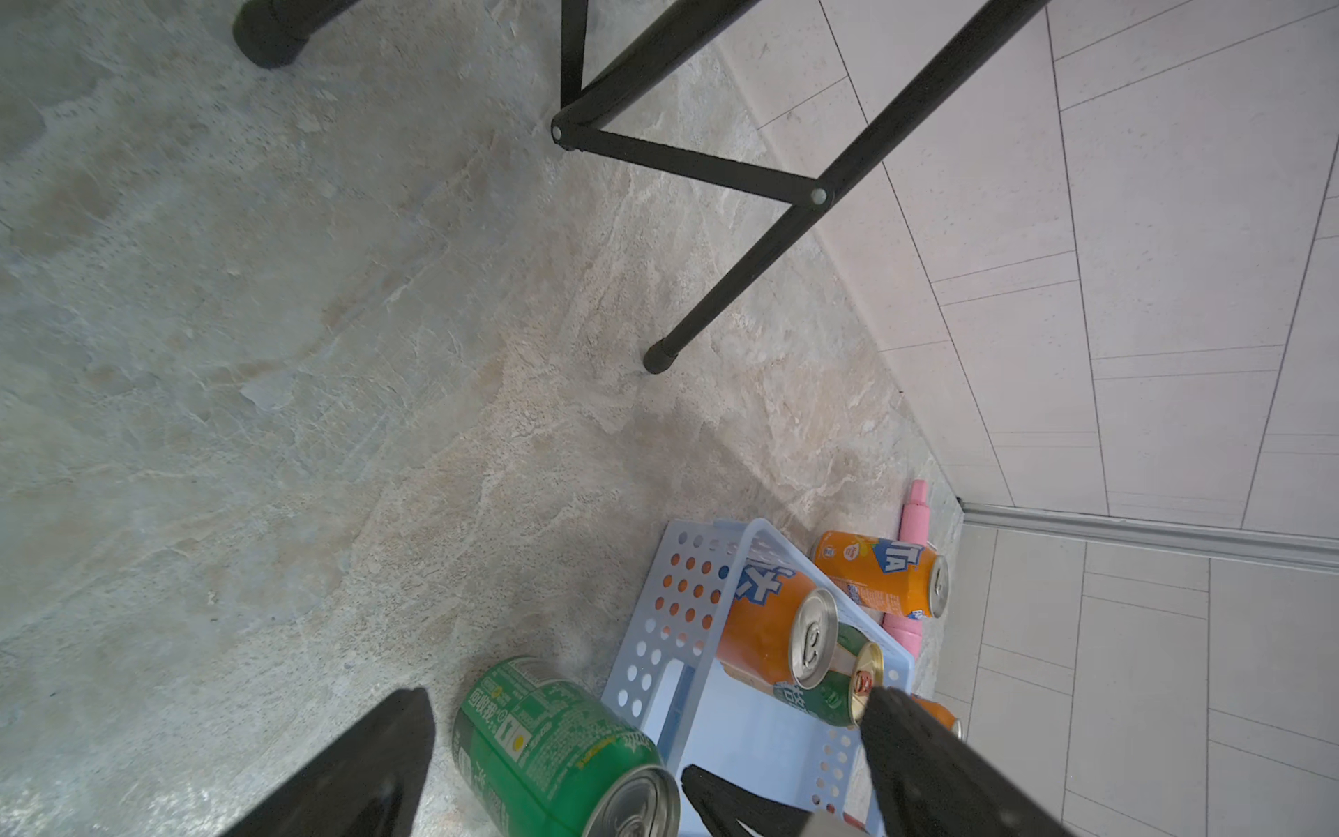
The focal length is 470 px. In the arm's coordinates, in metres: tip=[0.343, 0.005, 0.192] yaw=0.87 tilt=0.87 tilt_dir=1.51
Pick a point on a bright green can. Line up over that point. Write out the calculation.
Bright green can: pixel (565, 774)
Going straight down, the gripper lands at: (393, 555)
Error right in the picture ≈ 0.036 m
Error up in the picture ≈ -0.070 m
Picture right, in the arm's axes = (cos(yaw), sin(yaw)) = (cos(0.87), sin(0.87)) = (0.645, 0.764)
Picture up, in the arm's axes = (-sin(yaw), cos(yaw)) = (-0.764, 0.645)
Move = error right × picture right + error up × picture up = 0.036 × (0.645, 0.764) + (-0.070) × (-0.764, 0.645) = (0.077, -0.018) m
New position = tip + move = (0.343, 0.005) + (0.077, -0.018) = (0.420, -0.013) m
Distance to move = √(0.077² + (-0.018)²) = 0.079 m
Lined up before the move (within 0.02 m)? 0.079 ≥ 0.02, so no
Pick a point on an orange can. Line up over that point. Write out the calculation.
Orange can: pixel (778, 637)
Going straight down, the gripper lands at: (393, 555)
Error right in the picture ≈ 0.163 m
Error up in the picture ≈ -0.051 m
Picture right, in the arm's axes = (cos(yaw), sin(yaw)) = (cos(0.87), sin(0.87)) = (0.645, 0.764)
Picture up, in the arm's axes = (-sin(yaw), cos(yaw)) = (-0.764, 0.645)
Move = error right × picture right + error up × picture up = 0.163 × (0.645, 0.764) + (-0.051) × (-0.764, 0.645) = (0.144, 0.092) m
New position = tip + move = (0.343, 0.005) + (0.144, 0.092) = (0.487, 0.097) m
Distance to move = √(0.144² + 0.092²) = 0.171 m
Lined up before the move (within 0.02 m)? 0.171 ≥ 0.02, so no
